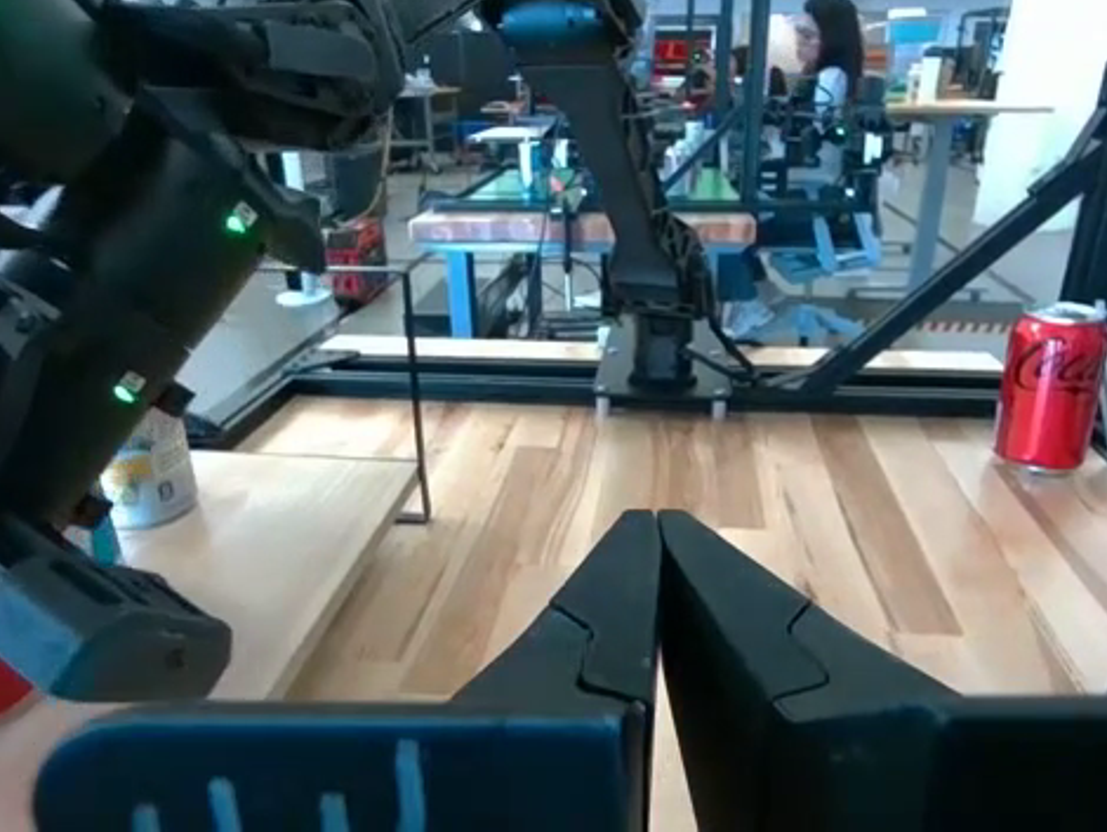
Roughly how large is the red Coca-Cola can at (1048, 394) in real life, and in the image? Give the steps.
Real span ≈ 12.9 cm
Edge pixels: (1034, 470), (1067, 303)
Span in pixels = √((1067 - 1034)² + (470 - 303)²) = 170 px
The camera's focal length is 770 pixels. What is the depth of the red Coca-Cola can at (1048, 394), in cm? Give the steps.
Distance from the camera = focal length · real span / span in pixels = 770 · 12.9 / 170 = 58.4 cm
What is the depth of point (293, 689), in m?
0.397
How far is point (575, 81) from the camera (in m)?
0.471
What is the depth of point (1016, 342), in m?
0.582
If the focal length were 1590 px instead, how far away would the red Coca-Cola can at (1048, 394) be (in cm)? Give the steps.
Distance from the camera = focal length · real span / span in pixels = 1590 · 12.9 / 170 = 120.7 cm
